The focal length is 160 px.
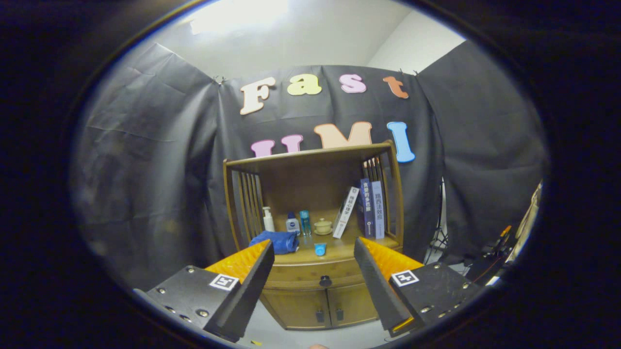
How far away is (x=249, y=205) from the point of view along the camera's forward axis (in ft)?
1.958

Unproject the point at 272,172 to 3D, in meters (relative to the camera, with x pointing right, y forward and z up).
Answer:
(-0.211, 0.800, 0.048)

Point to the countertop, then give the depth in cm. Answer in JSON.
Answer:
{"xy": [339, 252], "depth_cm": 48.0}

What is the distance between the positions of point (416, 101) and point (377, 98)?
14.55 inches

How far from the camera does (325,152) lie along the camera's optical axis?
1.571 feet

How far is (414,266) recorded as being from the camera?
0.247ft

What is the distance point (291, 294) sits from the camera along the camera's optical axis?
0.398 m

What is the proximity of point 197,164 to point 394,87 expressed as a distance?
1.482m

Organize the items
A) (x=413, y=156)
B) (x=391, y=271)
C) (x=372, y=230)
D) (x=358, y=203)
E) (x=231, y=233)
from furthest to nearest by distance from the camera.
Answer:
1. (x=413, y=156)
2. (x=231, y=233)
3. (x=358, y=203)
4. (x=372, y=230)
5. (x=391, y=271)

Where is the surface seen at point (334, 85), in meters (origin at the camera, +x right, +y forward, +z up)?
(0.144, 0.907, 0.766)

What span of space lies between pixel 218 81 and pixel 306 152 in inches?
50.71

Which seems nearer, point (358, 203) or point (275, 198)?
point (358, 203)

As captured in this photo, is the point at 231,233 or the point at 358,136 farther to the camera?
the point at 358,136

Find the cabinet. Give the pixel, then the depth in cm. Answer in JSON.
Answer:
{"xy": [316, 291], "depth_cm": 39.9}

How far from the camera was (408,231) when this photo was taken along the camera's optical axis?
85.3 centimetres

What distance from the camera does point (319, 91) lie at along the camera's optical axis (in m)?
0.907

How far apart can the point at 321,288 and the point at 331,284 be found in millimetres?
53

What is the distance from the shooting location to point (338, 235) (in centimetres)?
61.5

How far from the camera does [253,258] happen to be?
0.102 meters
